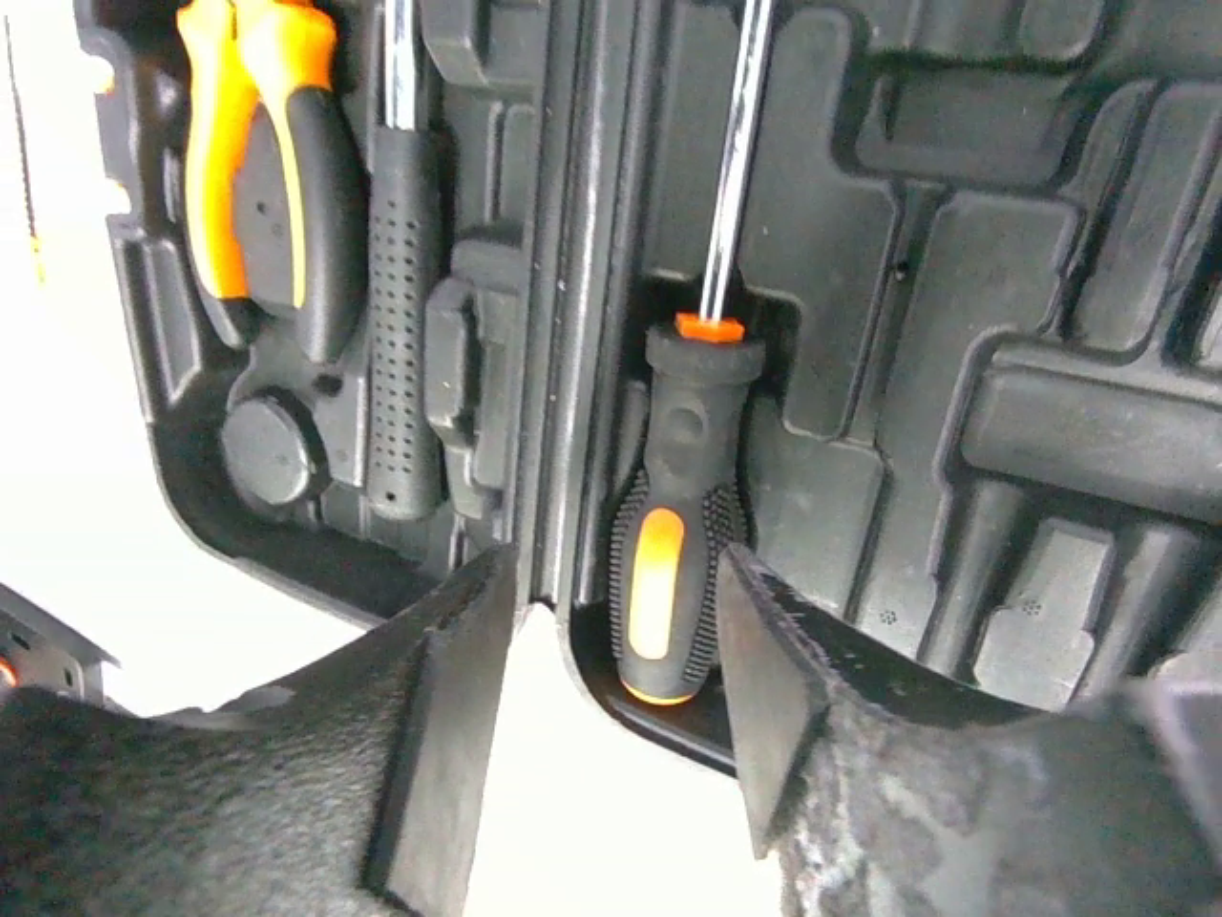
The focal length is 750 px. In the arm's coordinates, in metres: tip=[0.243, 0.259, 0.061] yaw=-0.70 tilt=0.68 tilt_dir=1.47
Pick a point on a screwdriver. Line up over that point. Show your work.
Screwdriver: at (680, 514)
Spot straight below the gripper: (665, 513)
Error right in the picture ≈ 0.003 m
Error up in the picture ≈ 0.000 m
Picture right, in the arm's axes = (cos(yaw), sin(yaw)) = (cos(-0.70), sin(-0.70)) = (0.765, -0.644)
Picture up, in the arm's axes = (-sin(yaw), cos(yaw)) = (0.644, 0.765)
Move = error right · picture right + error up · picture up = 0.003 · (0.765, -0.644) + 0.000 · (0.644, 0.765) = (0.002, -0.002) m
Goal = tip + move = (0.243, 0.259) + (0.002, -0.002) = (0.245, 0.257) m
Length of the move = √(0.002² + (-0.002)²) = 0.003 m
Lined up already (within 0.02 m)? 0.003 < 0.02, so yes
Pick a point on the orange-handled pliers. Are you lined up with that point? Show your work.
Orange-handled pliers: at (256, 52)
Spot straight below the gripper: (665, 513)
Error right in the picture ≈ -0.107 m
Error up in the picture ≈ 0.104 m
Picture right, in the arm's axes = (cos(yaw), sin(yaw)) = (cos(-0.70), sin(-0.70)) = (0.765, -0.644)
Picture up, in the arm's axes = (-sin(yaw), cos(yaw)) = (0.644, 0.765)
Move = error right · picture right + error up · picture up = -0.107 · (0.765, -0.644) + 0.104 · (0.644, 0.765) = (-0.015, 0.148) m
Goal = tip + move = (0.243, 0.259) + (-0.015, 0.148) = (0.228, 0.407) m
Length of the move = √((-0.015)² + 0.148²) = 0.149 m
Lined up (within 0.02 m)? 0.149 ≥ 0.02, so no
